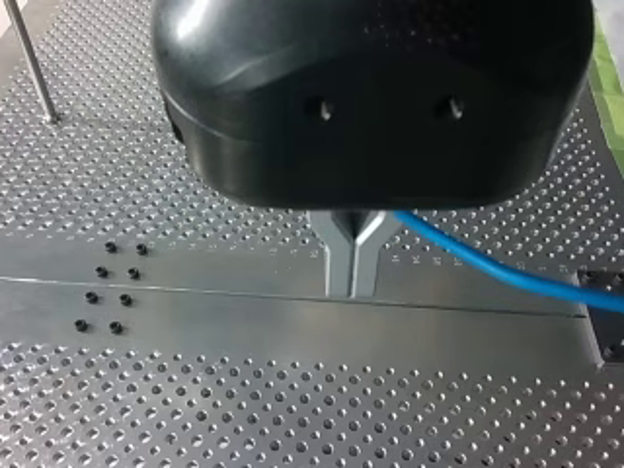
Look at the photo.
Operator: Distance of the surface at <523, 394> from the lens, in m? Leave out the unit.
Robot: 0.486
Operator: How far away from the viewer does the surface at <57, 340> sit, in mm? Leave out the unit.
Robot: 504
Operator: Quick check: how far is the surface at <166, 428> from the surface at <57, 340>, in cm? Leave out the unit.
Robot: 13.1
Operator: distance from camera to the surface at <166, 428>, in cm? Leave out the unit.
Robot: 45.4
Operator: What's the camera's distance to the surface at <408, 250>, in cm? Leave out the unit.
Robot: 58.4
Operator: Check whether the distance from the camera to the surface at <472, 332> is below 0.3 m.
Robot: no
